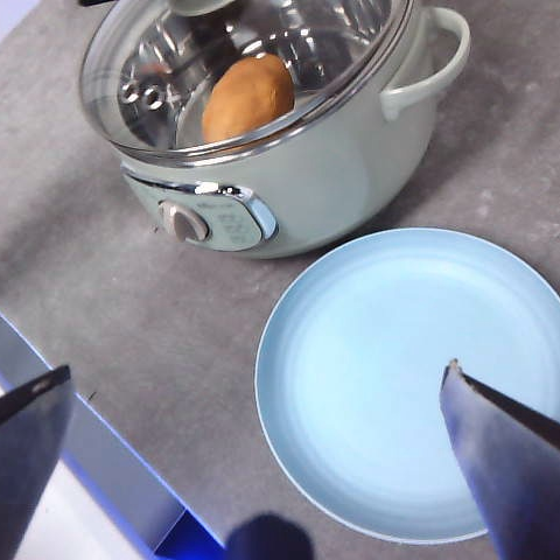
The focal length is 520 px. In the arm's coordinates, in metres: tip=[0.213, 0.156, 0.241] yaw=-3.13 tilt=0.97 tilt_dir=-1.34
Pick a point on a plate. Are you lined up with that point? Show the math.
Plate: pixel (363, 333)
Going straight down, the gripper lands at: (368, 514)
Offset right in the picture ≈ 0.008 m
Offset up in the picture ≈ 0.118 m
Picture right, in the arm's axes = (cos(yaw), sin(yaw)) = (cos(-3.13), sin(-3.13)) = (-1.000, -0.012)
Picture up, in the arm's axes = (-sin(yaw), cos(yaw)) = (0.012, -1.000)
Move = offset right × picture right + offset up × picture up = 0.008 × (-1.000, -0.012) + 0.118 × (0.012, -1.000) = (-0.007, -0.118) m
New position = tip + move = (0.213, 0.156) + (-0.007, -0.118) = (0.206, 0.038) m
Distance to move = √((-0.007)² + (-0.118)²) = 0.118 m
Lined up (within 0.02 m)? 0.118 ≥ 0.02, so no
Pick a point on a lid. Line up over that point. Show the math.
Lid: pixel (155, 58)
Going straight down, the gripper lands at: (368, 514)
Offset right in the picture ≈ -0.121 m
Offset up in the picture ≈ 0.325 m
Picture right, in the arm's axes = (cos(yaw), sin(yaw)) = (cos(-3.13), sin(-3.13)) = (-1.000, -0.012)
Picture up, in the arm's axes = (-sin(yaw), cos(yaw)) = (0.012, -1.000)
Move = offset right × picture right + offset up × picture up = -0.121 × (-1.000, -0.012) + 0.325 × (0.012, -1.000) = (0.125, -0.324) m
New position = tip + move = (0.213, 0.156) + (0.125, -0.324) = (0.338, -0.168) m
Distance to move = √(0.125² + (-0.324)²) = 0.347 m
Lined up already (within 0.02 m)? 0.347 ≥ 0.02, so no
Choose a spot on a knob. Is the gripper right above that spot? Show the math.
Knob: pixel (184, 224)
Going straight down, the gripper lands at: (368, 514)
Offset right in the picture ≈ -0.098 m
Offset up in the picture ≈ 0.177 m
Picture right, in the arm's axes = (cos(yaw), sin(yaw)) = (cos(-3.13), sin(-3.13)) = (-1.000, -0.012)
Picture up, in the arm's axes = (-sin(yaw), cos(yaw)) = (0.012, -1.000)
Move = offset right × picture right + offset up × picture up = -0.098 × (-1.000, -0.012) + 0.177 × (0.012, -1.000) = (0.100, -0.176) m
New position = tip + move = (0.213, 0.156) + (0.100, -0.176) = (0.313, -0.020) m
Distance to move = √(0.100² + (-0.176)²) = 0.202 m
Lined up (within 0.02 m)? 0.202 ≥ 0.02, so no
